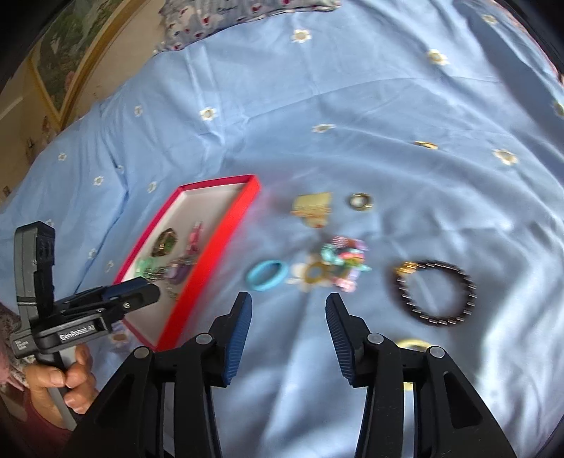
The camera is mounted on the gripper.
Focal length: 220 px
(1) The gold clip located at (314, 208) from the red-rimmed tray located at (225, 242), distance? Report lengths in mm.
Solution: approximately 128 millimeters
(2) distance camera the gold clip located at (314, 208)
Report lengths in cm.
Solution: approximately 22 centimeters
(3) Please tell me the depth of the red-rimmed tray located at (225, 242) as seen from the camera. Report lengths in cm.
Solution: approximately 28 centimeters
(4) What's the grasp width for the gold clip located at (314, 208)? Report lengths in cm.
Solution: approximately 4 centimeters
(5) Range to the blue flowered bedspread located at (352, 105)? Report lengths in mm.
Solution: approximately 363 millimeters
